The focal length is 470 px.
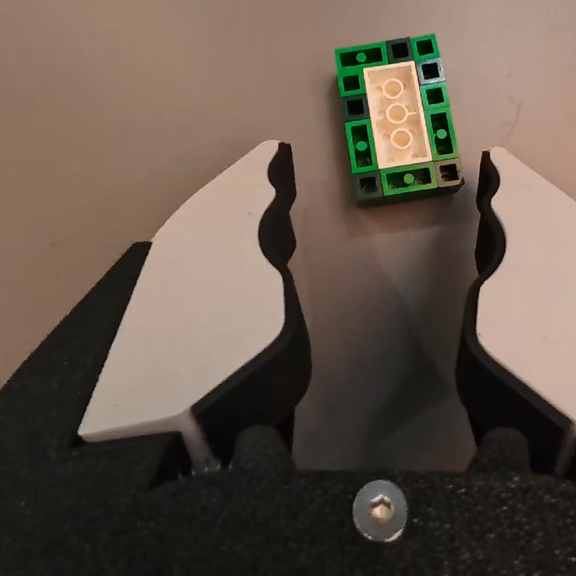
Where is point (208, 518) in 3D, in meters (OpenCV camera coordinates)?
(-0.007, 0.022, 0.058)

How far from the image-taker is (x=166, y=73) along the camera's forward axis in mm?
162

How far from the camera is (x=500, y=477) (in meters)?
0.054

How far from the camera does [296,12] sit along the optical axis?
15.1 cm

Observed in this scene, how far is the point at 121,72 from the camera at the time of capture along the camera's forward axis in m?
0.165

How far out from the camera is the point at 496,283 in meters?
0.078

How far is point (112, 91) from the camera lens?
16.6cm

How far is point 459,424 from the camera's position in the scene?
15.1cm

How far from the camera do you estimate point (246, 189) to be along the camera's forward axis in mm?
107

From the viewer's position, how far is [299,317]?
8.1 centimetres
